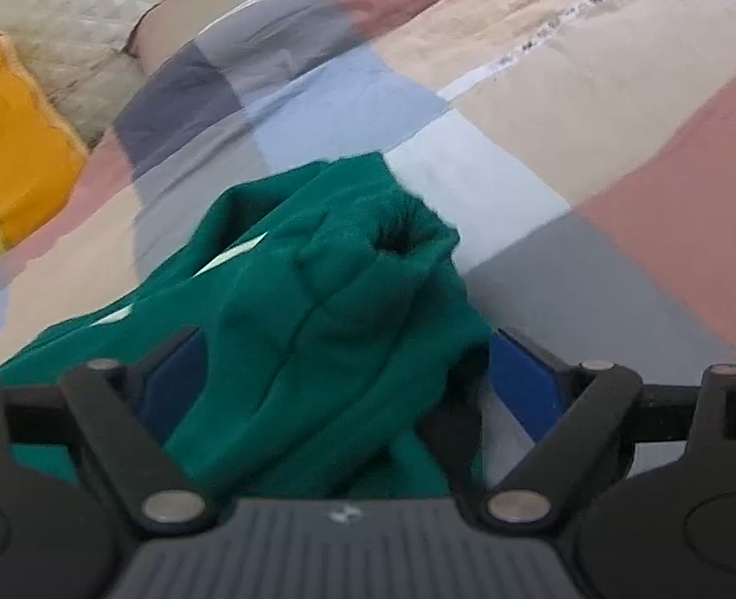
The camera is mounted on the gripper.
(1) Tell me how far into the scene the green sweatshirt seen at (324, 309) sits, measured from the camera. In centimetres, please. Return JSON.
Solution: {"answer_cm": 23.6}
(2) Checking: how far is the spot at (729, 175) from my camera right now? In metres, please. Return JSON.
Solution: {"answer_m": 0.284}
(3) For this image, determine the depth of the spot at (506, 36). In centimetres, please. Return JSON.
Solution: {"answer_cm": 53.4}
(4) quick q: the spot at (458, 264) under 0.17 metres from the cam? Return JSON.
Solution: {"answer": false}
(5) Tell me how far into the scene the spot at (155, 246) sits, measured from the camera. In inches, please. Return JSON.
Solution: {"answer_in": 22.4}
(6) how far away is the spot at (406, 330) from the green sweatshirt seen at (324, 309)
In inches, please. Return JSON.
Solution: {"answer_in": 1.4}
